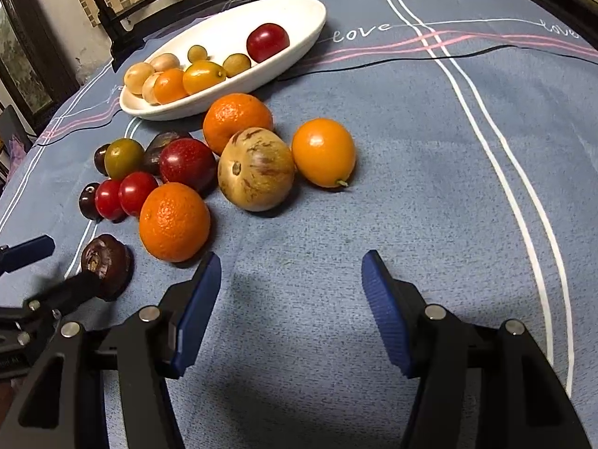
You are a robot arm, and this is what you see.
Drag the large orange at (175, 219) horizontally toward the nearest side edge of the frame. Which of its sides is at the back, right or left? Right
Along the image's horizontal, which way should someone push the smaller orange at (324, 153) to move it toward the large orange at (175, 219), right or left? Left
